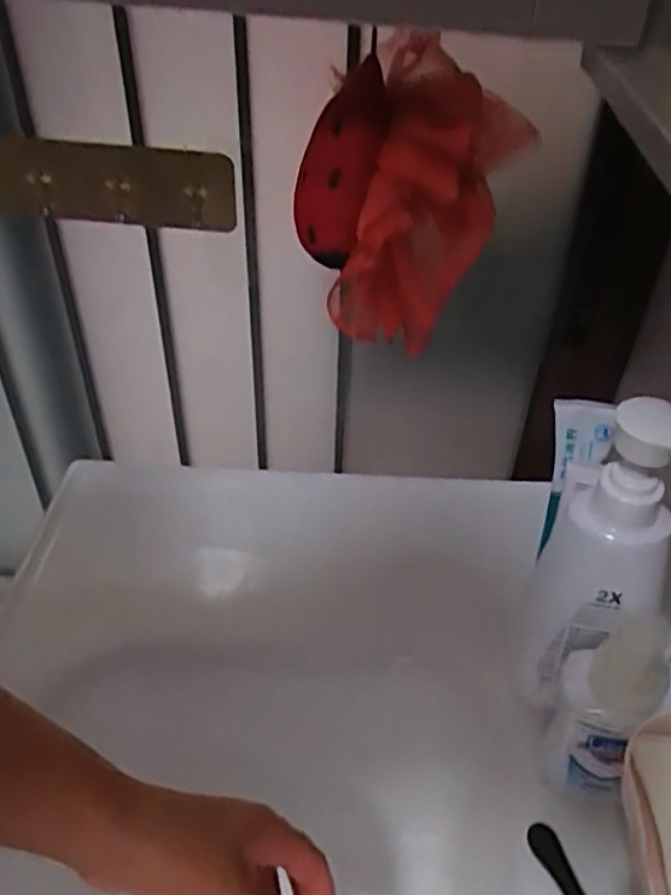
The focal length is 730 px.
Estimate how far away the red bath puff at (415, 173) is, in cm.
49.6
